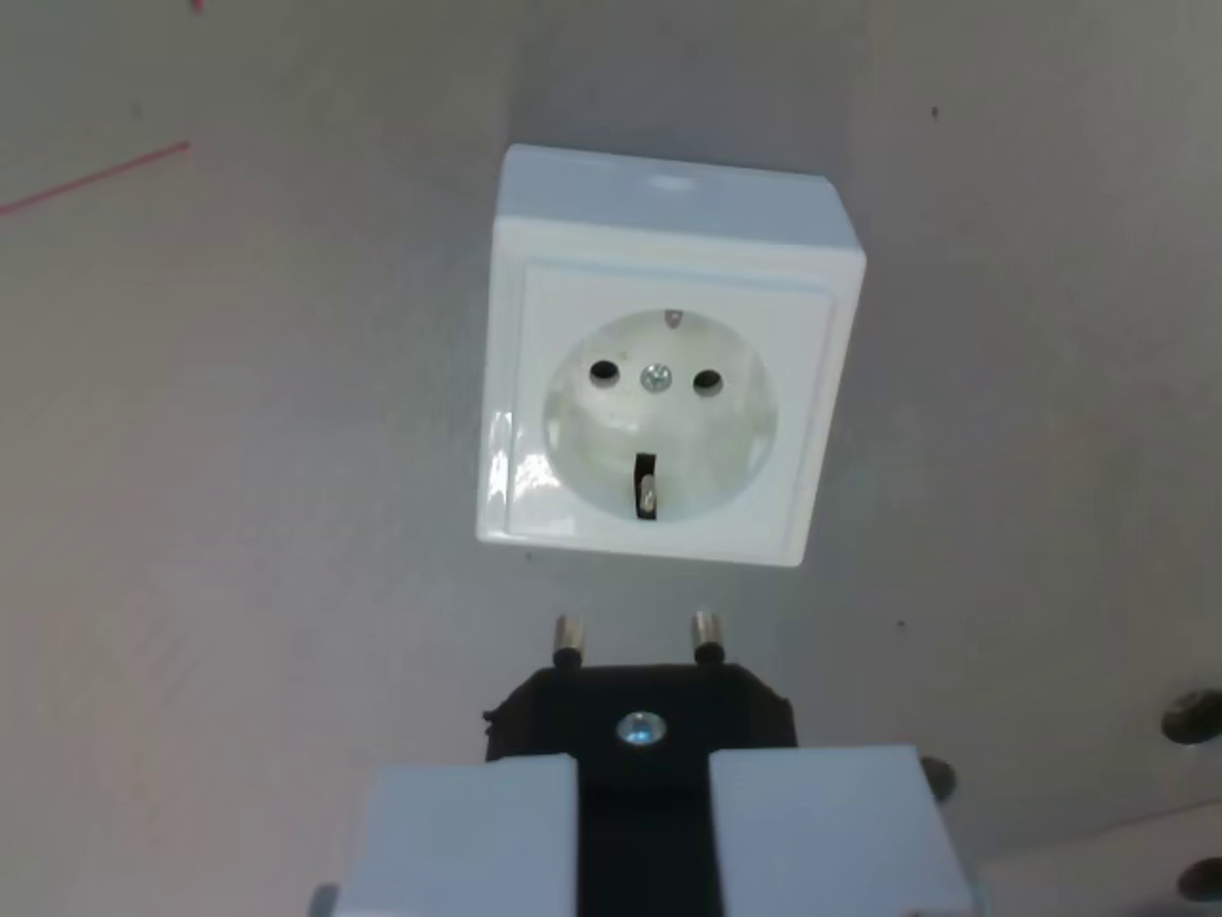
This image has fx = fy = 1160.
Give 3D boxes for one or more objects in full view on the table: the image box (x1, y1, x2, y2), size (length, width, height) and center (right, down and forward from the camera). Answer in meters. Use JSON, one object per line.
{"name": "white power socket", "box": [477, 145, 865, 565], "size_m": [0.060, 0.058, 0.053], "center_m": [0.008, -0.021, 0.215]}

